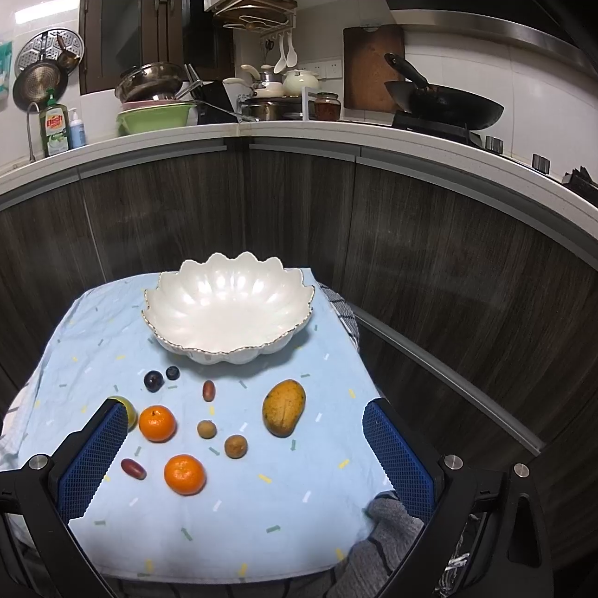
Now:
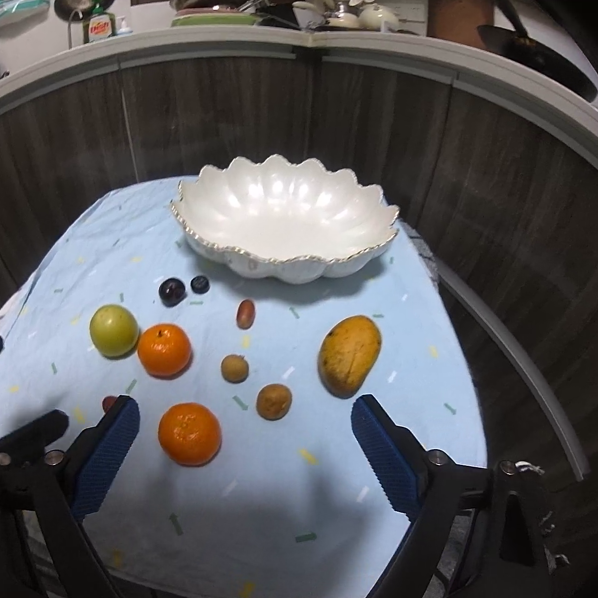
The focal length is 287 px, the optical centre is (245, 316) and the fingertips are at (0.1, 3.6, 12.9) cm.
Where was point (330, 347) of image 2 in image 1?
[268, 406]
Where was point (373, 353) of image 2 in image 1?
[298, 405]
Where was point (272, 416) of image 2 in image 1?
[236, 456]
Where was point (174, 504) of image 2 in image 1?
[183, 522]
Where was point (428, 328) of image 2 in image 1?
[346, 376]
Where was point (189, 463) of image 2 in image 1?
[188, 493]
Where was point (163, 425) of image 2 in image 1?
[167, 471]
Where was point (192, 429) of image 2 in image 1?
[186, 470]
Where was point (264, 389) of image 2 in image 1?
[228, 439]
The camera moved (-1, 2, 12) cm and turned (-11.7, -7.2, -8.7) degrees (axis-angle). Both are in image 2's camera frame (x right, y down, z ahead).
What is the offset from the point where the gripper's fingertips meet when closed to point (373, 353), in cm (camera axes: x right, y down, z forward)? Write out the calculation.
In image 1: (298, 405)
Lens distortion: too large to triangulate
Depth ≈ 21.8 cm
Right of the camera ≈ 10.6 cm
Down from the camera ≈ 3.0 cm
Offset = (right, down, depth) - fingertips = (10.6, 3.0, 21.8) - (0.1, 3.6, 12.9) = (10.5, -0.6, 8.9) cm
Between the fingers? no
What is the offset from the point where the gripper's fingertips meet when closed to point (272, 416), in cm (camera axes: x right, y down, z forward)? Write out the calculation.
In image 1: (236, 456)
Lens distortion: too large to triangulate
Depth ≈ 20.6 cm
Right of the camera ≈ 2.0 cm
Down from the camera ≈ 7.5 cm
Offset = (right, down, depth) - fingertips = (2.0, 7.5, 20.6) - (0.1, 3.6, 12.9) = (1.9, 3.9, 7.7) cm
Between the fingers? no
